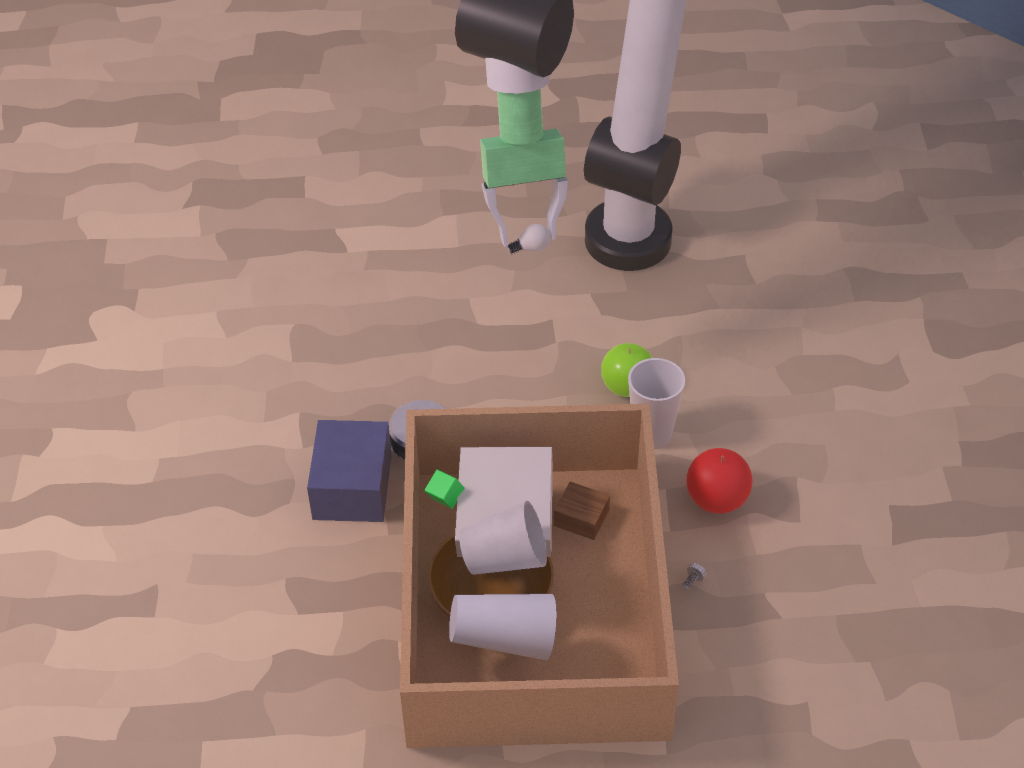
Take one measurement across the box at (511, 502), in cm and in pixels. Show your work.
Real size ~ 11.3 cm
Opposite edges: (457, 502), (551, 502)
Apparent size = 551 - 457 = 94 px
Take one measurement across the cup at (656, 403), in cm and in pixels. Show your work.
Real size ~ 6.2 cm
Opposite edges: (630, 396), (677, 409)
Apparent size = sqrt((677 - 630)**2 + (409 - 396)**2) = 49 px
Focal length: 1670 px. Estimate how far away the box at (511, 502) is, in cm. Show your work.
Distance from the camera = focal length * real size / apparent size = 1670 * 11.3 / 94 = 200.8 cm
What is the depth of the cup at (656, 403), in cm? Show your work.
Distance from the camera = focal length * real size / apparent size = 1670 * 6.2 / 49 = 211.3 cm
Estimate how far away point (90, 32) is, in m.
2.773
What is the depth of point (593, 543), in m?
2.069
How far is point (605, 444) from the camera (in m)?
2.107
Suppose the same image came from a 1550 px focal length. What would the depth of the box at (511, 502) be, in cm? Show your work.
Distance from the camera = focal length * real size / apparent size = 1550 * 11.3 / 94 = 186.3 cm
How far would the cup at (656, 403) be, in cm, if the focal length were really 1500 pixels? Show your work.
Distance from the camera = focal length * real size / apparent size = 1500 * 6.2 / 49 = 189.8 cm
